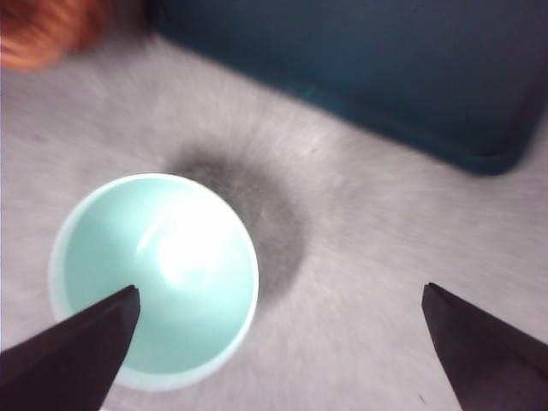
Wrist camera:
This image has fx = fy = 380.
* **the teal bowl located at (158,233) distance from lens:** 254 millimeters.
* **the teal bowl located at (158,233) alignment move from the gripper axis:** Left: 81 millimeters, down: 38 millimeters.
